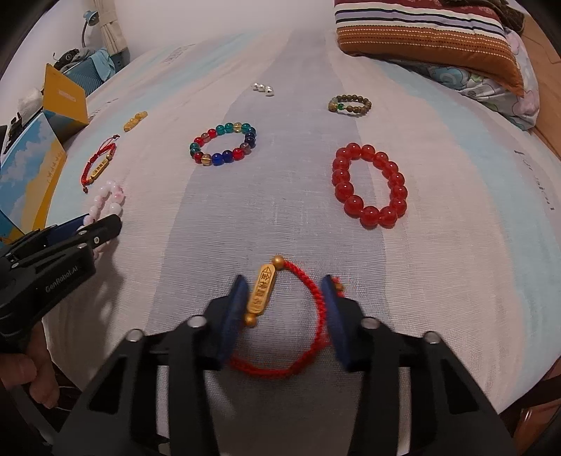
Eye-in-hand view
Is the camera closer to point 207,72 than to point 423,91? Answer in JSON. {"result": false}
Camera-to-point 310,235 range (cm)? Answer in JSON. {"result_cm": 13.6}
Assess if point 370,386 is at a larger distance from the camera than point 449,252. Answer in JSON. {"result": false}
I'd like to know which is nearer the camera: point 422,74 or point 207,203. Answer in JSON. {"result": "point 207,203"}
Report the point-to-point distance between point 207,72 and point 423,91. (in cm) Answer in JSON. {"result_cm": 49.6}
